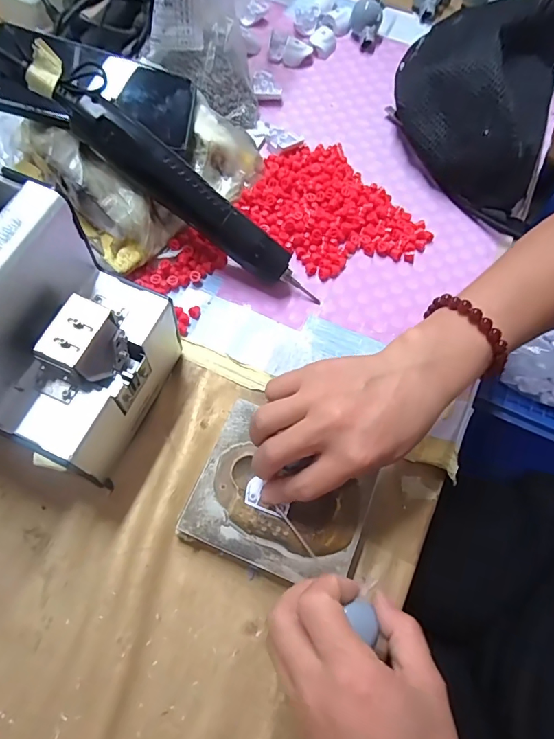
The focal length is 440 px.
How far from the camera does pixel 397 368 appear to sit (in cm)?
26.0

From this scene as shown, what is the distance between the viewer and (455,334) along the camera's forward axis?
275mm

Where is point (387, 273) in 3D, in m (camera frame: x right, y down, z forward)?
(0.101, -0.087, 0.417)

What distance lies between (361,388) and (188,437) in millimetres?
147

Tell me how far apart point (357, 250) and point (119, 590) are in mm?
347

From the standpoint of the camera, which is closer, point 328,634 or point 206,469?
point 328,634

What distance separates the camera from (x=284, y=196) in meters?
0.442

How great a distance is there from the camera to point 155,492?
31.1 centimetres

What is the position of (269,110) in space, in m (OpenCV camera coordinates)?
(-0.010, -0.288, 0.515)

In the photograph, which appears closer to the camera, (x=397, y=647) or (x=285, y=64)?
(x=397, y=647)

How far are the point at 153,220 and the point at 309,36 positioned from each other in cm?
37.3

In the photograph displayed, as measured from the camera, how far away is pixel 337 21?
1.924 feet

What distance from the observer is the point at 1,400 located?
252 millimetres

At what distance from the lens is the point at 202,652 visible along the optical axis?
0.272 metres

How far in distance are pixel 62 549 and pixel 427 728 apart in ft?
0.803

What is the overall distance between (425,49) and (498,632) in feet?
1.862

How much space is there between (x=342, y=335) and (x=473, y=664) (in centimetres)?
30.7

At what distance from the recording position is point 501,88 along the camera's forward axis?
1.389ft

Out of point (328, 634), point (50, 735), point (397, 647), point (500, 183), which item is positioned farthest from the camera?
point (500, 183)

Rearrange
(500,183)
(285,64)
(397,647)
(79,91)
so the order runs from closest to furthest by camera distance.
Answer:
(397,647) → (79,91) → (500,183) → (285,64)

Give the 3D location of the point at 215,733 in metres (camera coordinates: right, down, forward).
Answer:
(-0.038, 0.224, 0.253)

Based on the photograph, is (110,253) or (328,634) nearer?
(328,634)

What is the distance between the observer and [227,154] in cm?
42.7
